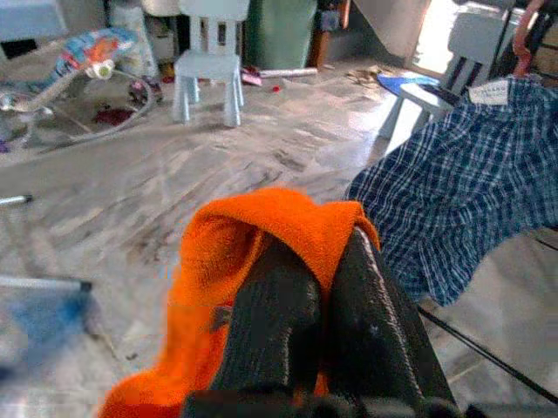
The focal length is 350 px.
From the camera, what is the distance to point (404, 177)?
1.914 feet

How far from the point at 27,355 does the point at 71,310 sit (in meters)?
0.127

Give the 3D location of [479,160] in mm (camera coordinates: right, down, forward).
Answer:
(304, -67, 534)

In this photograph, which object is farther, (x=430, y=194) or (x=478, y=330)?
(x=478, y=330)

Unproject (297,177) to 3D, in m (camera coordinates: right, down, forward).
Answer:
(0.082, -0.114, 1.464)

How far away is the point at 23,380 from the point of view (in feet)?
2.581

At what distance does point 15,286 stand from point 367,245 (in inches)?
45.47

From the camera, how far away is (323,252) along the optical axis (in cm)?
6.6

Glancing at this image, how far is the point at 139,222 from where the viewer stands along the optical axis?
117.2cm

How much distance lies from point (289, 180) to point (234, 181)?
0.225 meters

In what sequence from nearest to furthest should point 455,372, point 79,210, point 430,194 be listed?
point 430,194 < point 455,372 < point 79,210

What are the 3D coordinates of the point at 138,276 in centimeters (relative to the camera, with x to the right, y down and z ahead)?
(-39.8, 20.4, 101.1)

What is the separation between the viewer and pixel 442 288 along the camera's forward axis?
0.634 metres

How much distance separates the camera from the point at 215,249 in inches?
3.50

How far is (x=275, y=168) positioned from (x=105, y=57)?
2.950 ft

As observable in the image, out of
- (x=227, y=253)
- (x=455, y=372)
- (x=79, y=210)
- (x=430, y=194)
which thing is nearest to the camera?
(x=227, y=253)

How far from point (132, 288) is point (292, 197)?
1.016 metres

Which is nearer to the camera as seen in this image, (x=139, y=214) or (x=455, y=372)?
(x=455, y=372)

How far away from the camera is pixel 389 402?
0.059 meters

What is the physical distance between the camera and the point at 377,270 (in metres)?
0.064

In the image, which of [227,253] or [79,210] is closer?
[227,253]

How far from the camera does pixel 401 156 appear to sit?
57.2 cm

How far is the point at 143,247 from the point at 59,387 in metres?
0.418
